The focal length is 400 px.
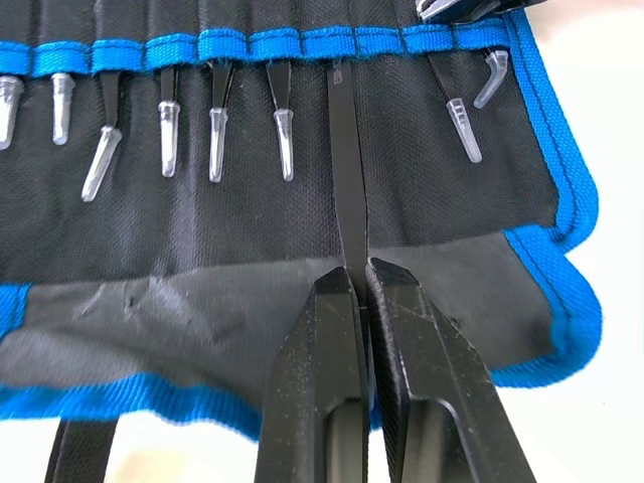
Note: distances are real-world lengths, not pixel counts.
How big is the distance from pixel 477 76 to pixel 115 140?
12.9 cm

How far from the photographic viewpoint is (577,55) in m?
0.153

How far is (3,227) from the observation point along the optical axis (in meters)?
0.116

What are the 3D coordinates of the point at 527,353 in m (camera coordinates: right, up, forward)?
(0.050, -0.028, 0.097)

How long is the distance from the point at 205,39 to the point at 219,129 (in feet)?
0.109

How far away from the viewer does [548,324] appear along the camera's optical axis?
0.325 feet

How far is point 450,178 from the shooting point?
13.1 centimetres

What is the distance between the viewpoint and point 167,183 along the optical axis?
0.413ft

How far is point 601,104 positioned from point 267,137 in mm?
125

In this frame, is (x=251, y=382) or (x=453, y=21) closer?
(x=251, y=382)

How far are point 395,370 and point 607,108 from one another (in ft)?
0.474

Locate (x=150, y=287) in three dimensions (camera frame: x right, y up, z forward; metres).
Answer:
(-0.049, -0.013, 0.112)

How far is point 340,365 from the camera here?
61 millimetres

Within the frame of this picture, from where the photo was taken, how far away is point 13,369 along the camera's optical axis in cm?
9.3

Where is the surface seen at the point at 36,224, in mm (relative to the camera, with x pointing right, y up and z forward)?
(-86, 4, 118)

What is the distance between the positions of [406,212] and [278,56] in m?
0.070

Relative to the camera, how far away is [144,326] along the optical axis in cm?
10.2

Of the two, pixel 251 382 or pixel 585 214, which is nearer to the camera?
pixel 251 382

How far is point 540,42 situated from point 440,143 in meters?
0.066

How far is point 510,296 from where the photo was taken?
104mm
